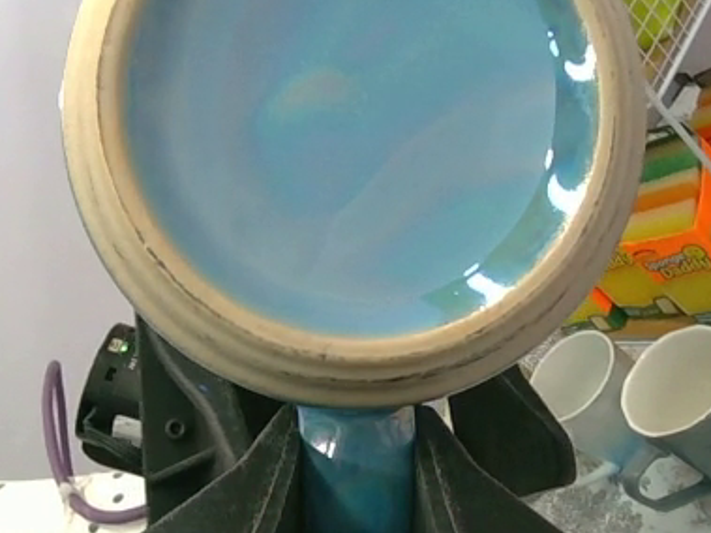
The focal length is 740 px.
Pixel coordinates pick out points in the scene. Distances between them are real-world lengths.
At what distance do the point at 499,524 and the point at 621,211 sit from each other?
46 mm

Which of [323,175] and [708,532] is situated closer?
[323,175]

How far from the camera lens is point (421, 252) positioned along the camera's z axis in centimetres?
10.1

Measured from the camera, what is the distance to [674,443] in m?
0.447

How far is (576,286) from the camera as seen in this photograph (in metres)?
0.101

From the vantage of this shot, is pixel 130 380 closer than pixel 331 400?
No

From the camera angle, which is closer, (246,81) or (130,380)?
(246,81)

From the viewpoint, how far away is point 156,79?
0.095 meters

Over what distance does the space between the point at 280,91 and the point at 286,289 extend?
2.6 cm

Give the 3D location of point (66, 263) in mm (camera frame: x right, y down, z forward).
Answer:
(-301, -2, 773)

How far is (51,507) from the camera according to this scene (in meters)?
0.409

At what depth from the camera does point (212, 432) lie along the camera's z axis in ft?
0.678

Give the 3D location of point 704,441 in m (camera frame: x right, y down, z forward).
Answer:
(0.214, 0.108, 0.440)

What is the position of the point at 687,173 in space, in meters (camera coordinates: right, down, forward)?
(0.241, -0.067, 0.536)

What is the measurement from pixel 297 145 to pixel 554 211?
3.6cm

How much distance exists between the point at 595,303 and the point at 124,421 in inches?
19.28

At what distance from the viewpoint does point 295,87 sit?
10.0 cm

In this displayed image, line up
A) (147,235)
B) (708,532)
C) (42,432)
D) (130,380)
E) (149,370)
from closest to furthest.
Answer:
(147,235) → (149,370) → (130,380) → (708,532) → (42,432)

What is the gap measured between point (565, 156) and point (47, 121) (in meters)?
0.745

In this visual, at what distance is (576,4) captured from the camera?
9.9cm

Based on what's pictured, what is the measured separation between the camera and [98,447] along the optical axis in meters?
0.325

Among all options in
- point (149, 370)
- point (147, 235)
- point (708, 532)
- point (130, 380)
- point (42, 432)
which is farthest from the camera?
point (42, 432)

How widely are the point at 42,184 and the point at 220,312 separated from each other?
734 mm
